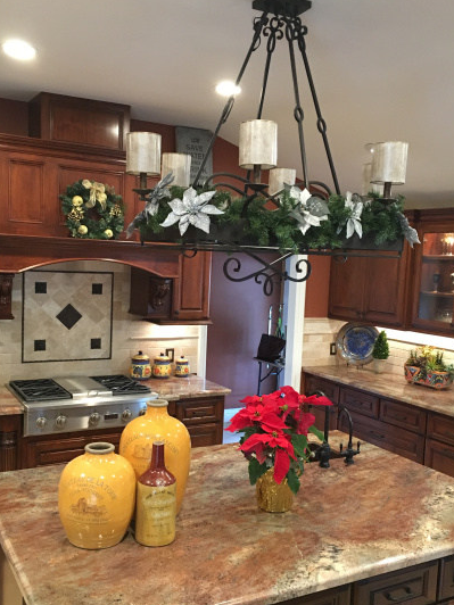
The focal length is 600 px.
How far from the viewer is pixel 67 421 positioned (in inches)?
150

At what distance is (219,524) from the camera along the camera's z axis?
7.01 feet

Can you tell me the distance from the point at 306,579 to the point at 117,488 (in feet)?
2.09

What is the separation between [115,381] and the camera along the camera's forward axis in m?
4.38

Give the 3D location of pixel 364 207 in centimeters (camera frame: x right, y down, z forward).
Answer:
(47, -33, 209)

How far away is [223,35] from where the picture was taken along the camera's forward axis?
10.00 ft

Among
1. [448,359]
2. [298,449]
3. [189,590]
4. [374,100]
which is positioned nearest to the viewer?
[189,590]

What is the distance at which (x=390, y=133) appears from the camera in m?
3.93

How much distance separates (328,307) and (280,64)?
2864mm

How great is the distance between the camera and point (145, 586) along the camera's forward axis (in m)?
1.71

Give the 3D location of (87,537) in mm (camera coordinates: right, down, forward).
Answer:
(-443, 743, 1881)

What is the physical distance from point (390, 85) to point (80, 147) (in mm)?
1958

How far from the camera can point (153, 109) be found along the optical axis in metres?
4.28

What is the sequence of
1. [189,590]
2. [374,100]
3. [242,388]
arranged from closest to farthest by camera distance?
1. [189,590]
2. [374,100]
3. [242,388]

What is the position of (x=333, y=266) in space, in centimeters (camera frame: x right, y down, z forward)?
(101, -34, 573)

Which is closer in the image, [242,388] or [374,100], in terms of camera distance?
[374,100]

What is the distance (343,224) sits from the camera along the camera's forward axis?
2.02 meters

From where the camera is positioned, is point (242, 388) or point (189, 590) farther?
point (242, 388)

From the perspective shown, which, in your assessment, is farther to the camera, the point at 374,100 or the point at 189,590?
the point at 374,100

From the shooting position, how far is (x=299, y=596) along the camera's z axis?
1.80 m

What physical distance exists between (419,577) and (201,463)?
1073 millimetres

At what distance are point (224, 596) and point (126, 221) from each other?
3.04 metres

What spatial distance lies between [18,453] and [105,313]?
128 cm
